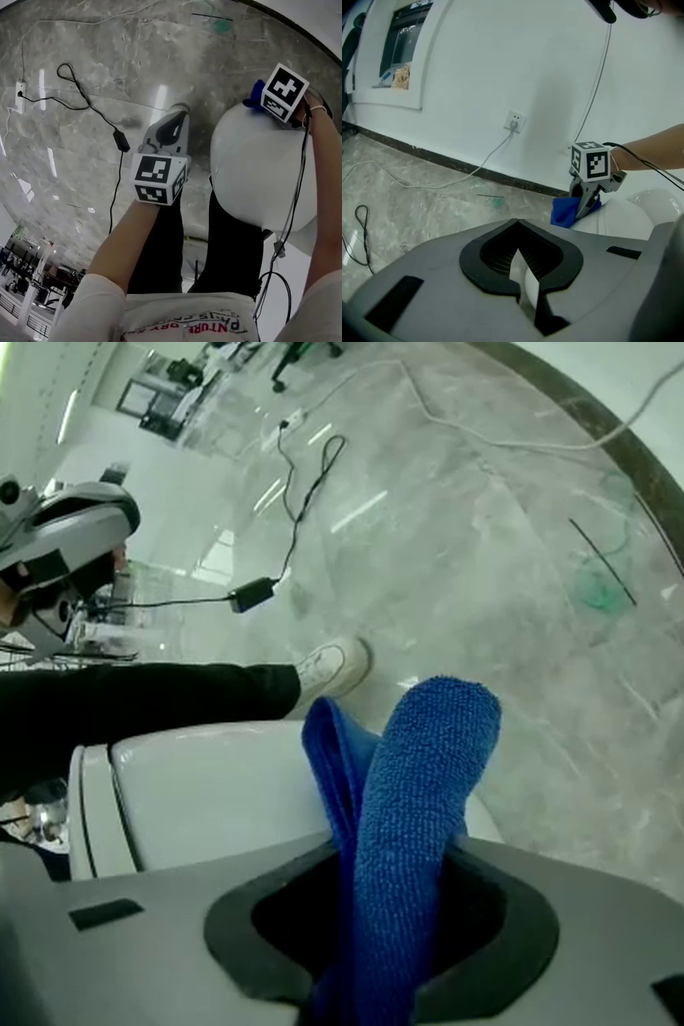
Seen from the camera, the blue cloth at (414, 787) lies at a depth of 7.3 cm.
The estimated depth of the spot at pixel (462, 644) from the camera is 39.9 cm.
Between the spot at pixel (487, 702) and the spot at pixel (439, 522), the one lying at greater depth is the spot at pixel (439, 522).
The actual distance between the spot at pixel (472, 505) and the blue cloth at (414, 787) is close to 52.3 cm.
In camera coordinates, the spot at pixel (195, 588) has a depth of 130.6 cm.
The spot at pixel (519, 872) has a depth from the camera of 5.0 cm.
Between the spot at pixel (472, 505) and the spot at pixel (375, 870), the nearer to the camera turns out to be the spot at pixel (375, 870).
